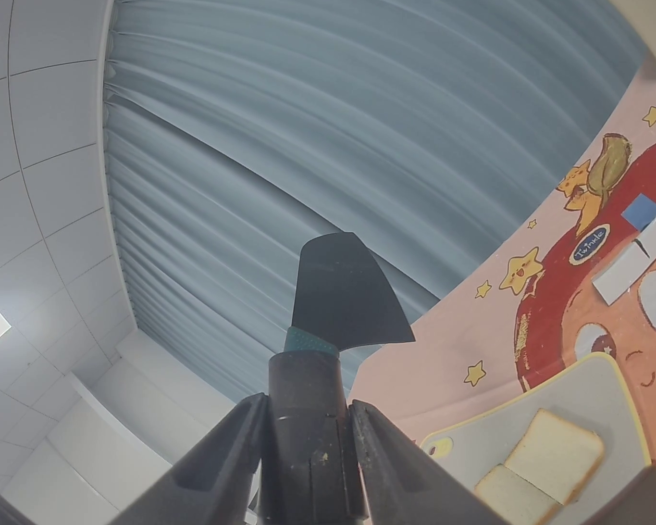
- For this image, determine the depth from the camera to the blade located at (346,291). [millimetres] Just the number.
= 136
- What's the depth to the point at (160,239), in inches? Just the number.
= 61.4
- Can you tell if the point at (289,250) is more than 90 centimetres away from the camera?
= Yes
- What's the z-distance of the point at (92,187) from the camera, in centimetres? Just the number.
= 147.1
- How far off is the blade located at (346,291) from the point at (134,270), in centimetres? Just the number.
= 263.5
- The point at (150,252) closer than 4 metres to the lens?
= Yes
